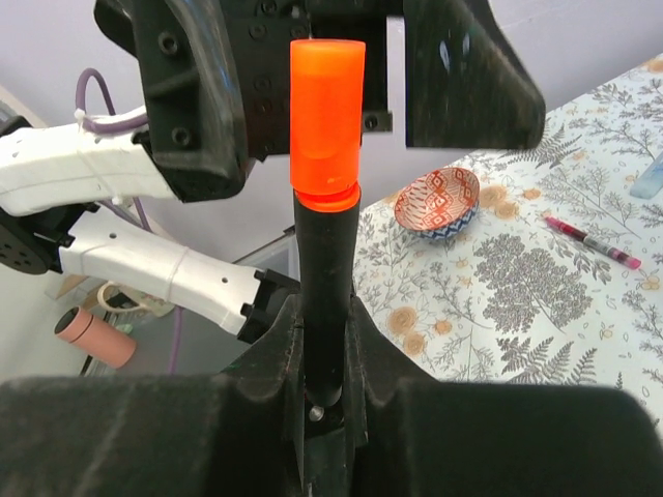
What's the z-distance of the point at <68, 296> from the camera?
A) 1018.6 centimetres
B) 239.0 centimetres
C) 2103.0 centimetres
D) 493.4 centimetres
B

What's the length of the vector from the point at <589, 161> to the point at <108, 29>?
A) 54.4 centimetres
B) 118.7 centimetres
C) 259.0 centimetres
A

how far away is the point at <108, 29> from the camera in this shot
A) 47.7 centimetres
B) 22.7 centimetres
B

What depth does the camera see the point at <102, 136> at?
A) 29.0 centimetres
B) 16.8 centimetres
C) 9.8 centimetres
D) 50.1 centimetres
A

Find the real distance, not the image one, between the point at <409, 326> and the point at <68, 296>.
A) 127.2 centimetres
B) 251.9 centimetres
B

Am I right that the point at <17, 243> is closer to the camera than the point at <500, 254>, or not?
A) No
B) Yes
B

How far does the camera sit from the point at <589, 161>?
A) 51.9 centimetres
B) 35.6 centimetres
A

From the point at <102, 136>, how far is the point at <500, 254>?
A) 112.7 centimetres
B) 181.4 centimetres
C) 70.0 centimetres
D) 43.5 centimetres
D

